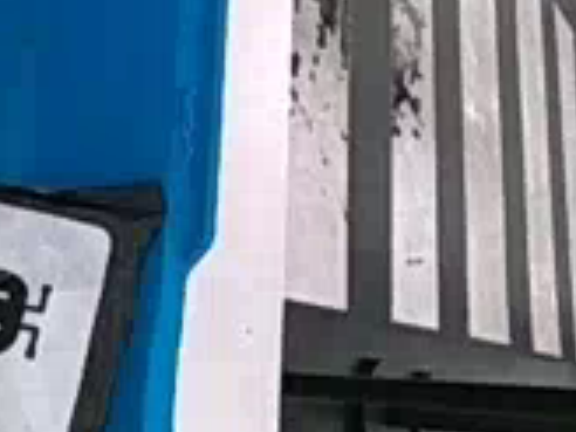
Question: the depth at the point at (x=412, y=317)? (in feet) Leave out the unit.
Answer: 8.5

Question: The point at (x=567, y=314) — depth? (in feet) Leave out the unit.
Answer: 14.6

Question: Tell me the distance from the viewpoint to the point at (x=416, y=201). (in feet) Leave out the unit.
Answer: 9.0

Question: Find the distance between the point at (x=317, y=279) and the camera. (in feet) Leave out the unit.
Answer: 6.8

